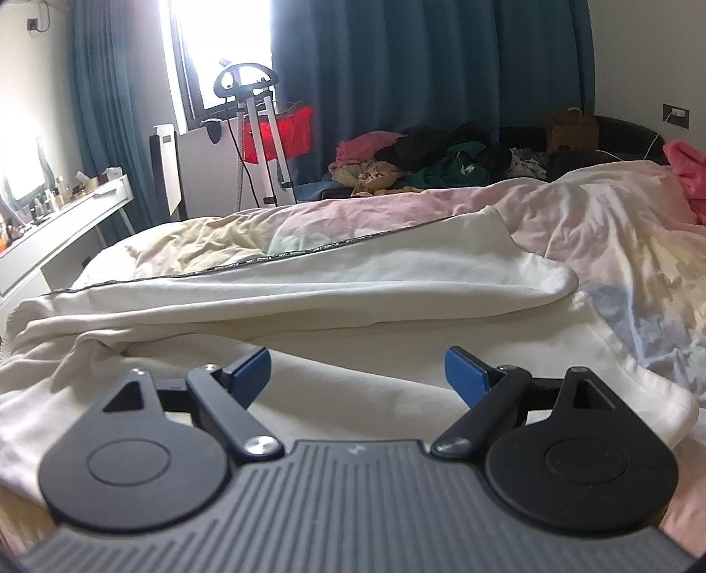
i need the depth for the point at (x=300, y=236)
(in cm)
57.9
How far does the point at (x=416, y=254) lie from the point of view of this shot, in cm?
48.5
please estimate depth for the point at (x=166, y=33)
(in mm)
1438
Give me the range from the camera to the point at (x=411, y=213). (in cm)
57.9
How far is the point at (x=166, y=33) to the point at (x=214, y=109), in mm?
757
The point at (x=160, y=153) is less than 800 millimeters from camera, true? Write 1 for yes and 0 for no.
0
